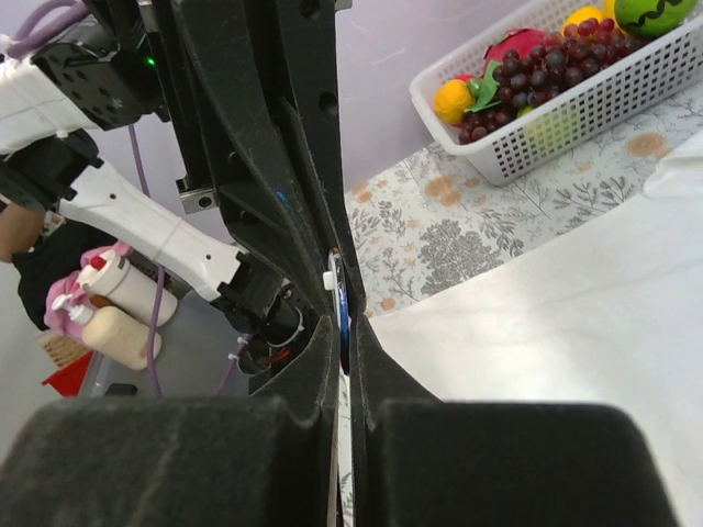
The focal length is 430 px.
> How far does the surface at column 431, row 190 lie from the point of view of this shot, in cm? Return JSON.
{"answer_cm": 66}
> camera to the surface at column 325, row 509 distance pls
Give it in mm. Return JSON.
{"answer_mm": 63}
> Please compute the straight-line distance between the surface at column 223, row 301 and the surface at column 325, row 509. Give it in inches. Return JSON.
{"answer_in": 19}
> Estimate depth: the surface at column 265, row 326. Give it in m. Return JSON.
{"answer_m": 0.58}
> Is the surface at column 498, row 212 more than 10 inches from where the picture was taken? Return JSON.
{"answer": true}
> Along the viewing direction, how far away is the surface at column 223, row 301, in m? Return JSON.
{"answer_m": 0.53}
